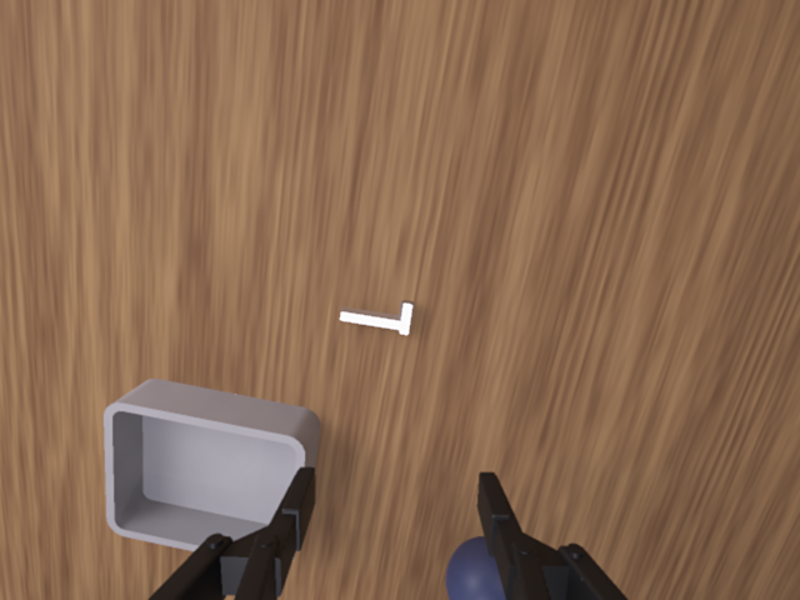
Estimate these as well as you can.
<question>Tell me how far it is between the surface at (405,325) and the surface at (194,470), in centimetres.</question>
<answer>approx. 15 cm</answer>
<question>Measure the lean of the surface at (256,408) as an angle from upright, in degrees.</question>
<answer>approx. 0°</answer>
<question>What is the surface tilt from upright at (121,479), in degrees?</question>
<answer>approx. 0°</answer>
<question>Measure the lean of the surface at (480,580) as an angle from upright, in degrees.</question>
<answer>approx. 40°</answer>
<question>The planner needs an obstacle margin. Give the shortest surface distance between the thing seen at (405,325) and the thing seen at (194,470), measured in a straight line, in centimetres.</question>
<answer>approx. 6 cm</answer>
